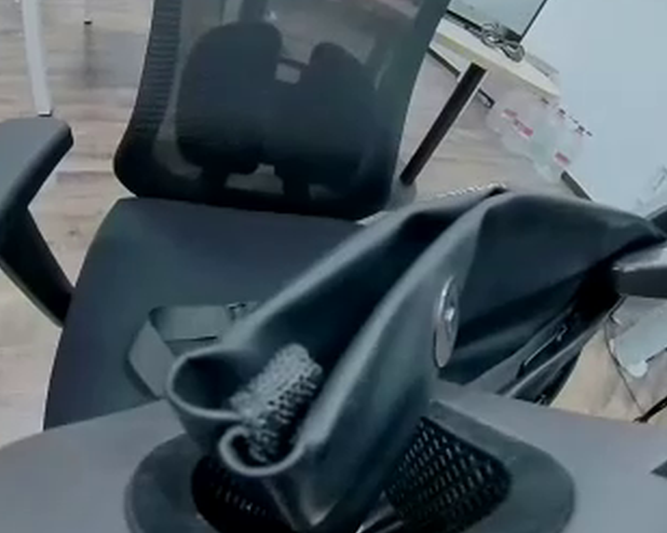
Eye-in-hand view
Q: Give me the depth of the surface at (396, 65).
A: 49 cm.
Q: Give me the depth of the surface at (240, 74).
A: 43 cm.
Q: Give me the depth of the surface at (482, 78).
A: 111 cm.
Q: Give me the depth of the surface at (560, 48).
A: 228 cm.
